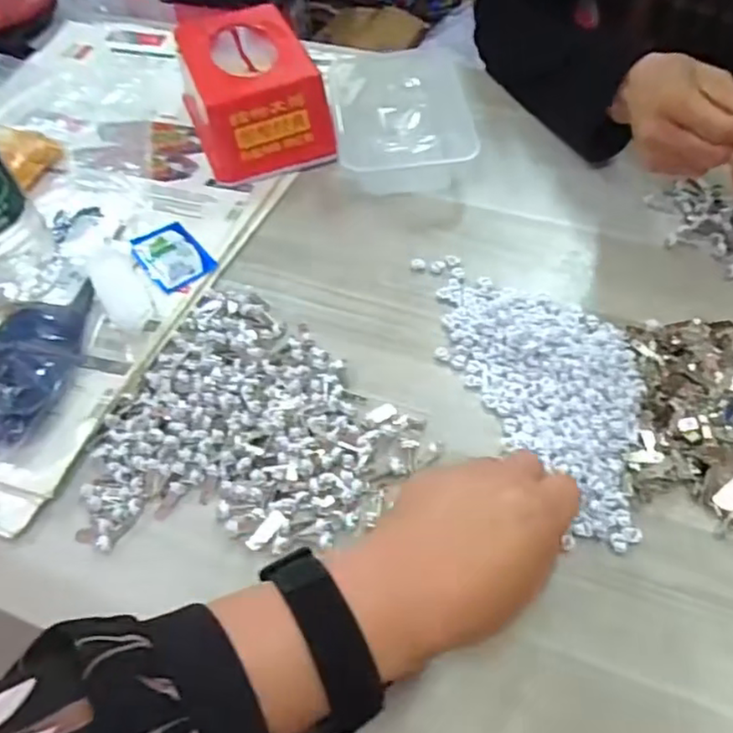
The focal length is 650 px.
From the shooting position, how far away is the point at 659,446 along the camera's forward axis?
1.243ft

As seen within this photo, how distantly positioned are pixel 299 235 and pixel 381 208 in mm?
72

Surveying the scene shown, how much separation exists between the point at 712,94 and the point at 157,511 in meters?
0.443

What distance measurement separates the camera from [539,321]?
427mm

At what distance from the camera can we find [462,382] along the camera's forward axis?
42.1cm

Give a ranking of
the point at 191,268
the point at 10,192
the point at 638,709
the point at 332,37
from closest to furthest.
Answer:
the point at 638,709 < the point at 10,192 < the point at 191,268 < the point at 332,37

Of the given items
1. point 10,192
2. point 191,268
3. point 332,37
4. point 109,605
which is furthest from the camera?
point 332,37

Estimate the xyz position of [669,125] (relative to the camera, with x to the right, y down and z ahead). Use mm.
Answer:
(201, -160, 427)

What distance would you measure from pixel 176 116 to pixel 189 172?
8.2 centimetres

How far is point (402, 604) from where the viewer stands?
25.6cm

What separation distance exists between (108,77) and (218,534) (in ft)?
1.640

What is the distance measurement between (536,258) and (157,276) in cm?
28.5

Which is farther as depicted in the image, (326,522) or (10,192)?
(10,192)

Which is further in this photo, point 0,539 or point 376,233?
point 376,233

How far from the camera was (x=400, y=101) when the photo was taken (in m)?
0.574

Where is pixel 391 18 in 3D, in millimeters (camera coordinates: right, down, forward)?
(66, -917, 1690)

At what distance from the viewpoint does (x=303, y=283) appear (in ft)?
1.582

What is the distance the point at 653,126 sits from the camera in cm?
43.3

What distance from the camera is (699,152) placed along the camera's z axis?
0.424m

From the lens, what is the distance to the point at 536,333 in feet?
1.363

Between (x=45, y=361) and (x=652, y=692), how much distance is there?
15.37 inches

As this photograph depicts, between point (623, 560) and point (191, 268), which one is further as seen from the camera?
point (191, 268)

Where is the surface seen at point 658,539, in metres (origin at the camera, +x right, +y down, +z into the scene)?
(0.161, 0.096, 0.358)
